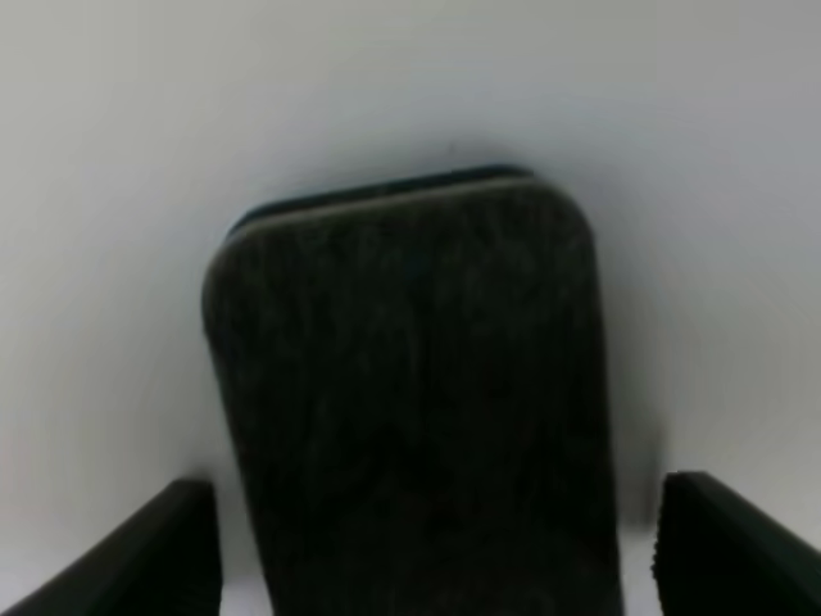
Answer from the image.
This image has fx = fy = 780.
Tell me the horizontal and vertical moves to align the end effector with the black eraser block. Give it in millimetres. 4 left; 23 up
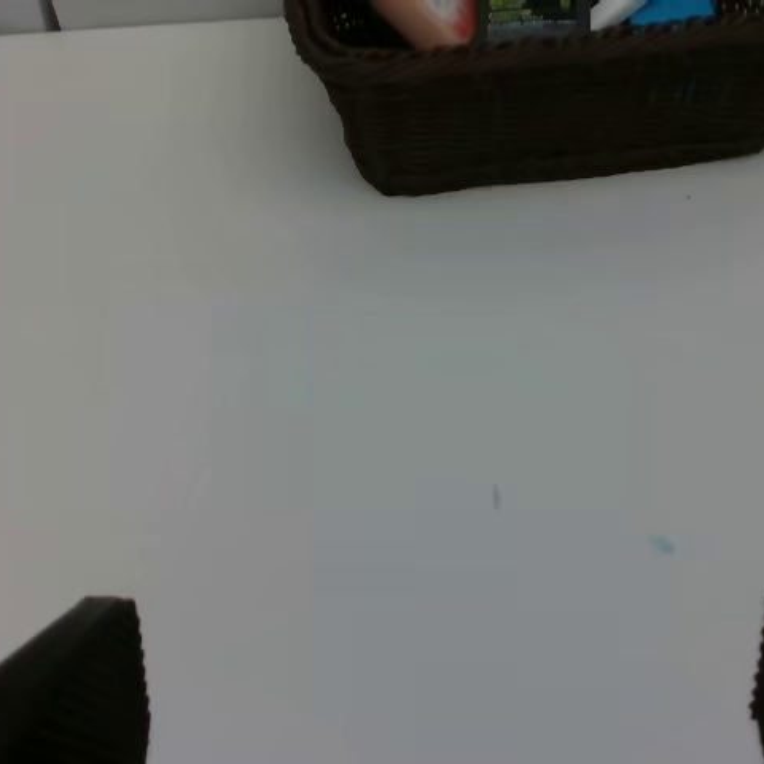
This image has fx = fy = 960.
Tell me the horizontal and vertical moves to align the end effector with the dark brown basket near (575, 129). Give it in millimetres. 66 right; 13 up
